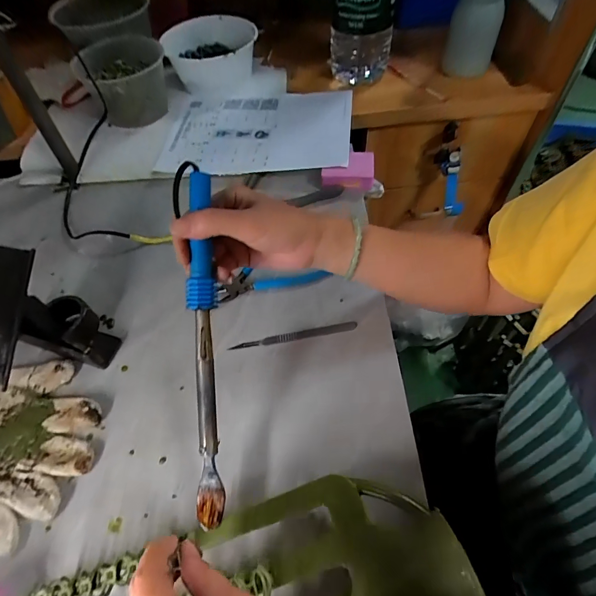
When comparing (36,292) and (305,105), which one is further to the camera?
(305,105)

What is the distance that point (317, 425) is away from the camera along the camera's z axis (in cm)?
37.2

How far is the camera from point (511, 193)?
76.9cm

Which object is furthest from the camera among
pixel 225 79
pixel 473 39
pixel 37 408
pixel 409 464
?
pixel 225 79

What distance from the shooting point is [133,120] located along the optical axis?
0.66 meters

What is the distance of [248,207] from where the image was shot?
12.52 inches

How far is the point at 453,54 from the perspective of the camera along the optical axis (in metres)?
0.62

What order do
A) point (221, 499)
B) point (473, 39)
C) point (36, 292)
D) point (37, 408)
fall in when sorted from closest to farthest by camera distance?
point (221, 499)
point (37, 408)
point (36, 292)
point (473, 39)

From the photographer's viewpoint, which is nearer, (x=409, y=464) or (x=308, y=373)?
(x=409, y=464)

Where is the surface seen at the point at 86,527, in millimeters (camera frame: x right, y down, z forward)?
(-189, 205, 336)

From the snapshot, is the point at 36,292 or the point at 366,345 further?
the point at 36,292

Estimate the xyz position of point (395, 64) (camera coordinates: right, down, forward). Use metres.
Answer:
(0.173, -0.415, 0.673)

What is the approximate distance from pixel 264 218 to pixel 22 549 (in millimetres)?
356

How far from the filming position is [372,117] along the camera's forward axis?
65.1 centimetres

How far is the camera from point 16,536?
329 mm

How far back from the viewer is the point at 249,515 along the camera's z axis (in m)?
0.30

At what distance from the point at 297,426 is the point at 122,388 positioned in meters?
0.19

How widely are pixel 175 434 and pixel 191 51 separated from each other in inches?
31.06

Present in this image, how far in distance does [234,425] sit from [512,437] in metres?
0.26

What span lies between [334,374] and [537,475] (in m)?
0.19

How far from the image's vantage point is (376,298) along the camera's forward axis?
428mm

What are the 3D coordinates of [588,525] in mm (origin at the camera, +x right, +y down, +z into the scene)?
(214, 168, 278)

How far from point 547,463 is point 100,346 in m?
0.46
